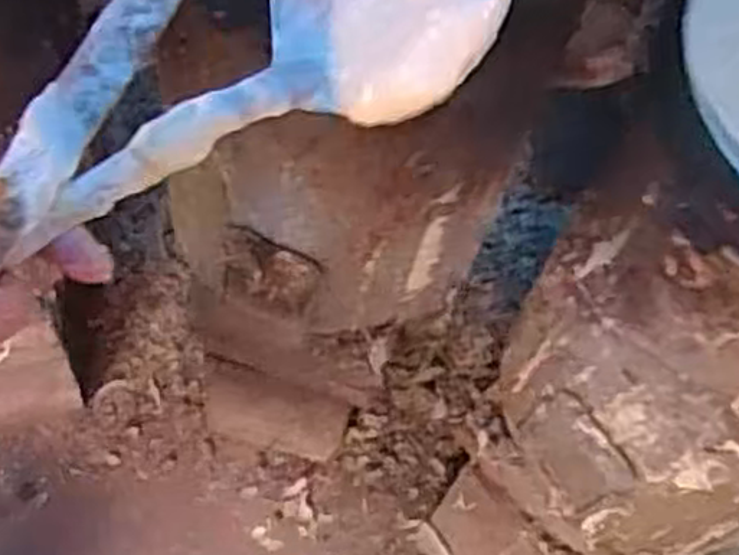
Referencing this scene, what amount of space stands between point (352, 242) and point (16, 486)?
683mm

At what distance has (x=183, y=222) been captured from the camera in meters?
1.02

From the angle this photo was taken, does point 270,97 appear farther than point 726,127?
No

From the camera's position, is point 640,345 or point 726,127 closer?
point 726,127

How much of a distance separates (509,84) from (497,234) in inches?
26.21

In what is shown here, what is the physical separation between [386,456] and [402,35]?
1.12 metres

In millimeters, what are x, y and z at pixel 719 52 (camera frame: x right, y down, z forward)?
(216, -139, 706)

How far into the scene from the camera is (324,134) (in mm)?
842

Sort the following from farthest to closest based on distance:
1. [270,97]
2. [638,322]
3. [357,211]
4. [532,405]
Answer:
[532,405], [357,211], [638,322], [270,97]

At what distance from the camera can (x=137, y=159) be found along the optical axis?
337 mm

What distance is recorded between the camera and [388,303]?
1.06 m

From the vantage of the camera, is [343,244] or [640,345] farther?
[343,244]

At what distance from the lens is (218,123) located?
0.35 m

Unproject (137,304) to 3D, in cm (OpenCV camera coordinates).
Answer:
(-34.7, 4.1, 146.5)

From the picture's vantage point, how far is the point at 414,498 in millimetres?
1390

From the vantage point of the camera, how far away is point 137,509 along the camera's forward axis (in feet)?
4.39

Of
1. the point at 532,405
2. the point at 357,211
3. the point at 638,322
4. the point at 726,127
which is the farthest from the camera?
the point at 532,405

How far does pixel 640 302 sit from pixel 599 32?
9.00 inches

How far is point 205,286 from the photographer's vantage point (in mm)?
1117

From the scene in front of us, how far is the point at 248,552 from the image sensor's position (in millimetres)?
1329

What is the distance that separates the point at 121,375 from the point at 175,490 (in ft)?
0.65

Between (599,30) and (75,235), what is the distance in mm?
640

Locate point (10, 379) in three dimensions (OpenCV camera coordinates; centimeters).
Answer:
(-46.1, 13.1, 122.5)
